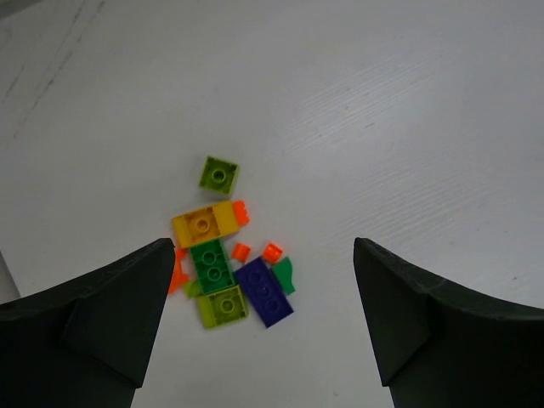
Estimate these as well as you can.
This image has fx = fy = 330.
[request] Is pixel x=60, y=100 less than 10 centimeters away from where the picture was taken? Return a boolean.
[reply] False
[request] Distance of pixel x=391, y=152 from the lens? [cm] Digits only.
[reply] 35
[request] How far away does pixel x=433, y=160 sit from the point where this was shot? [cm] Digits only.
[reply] 35
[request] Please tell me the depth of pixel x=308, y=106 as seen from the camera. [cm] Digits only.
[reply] 35
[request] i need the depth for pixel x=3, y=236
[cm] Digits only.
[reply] 34
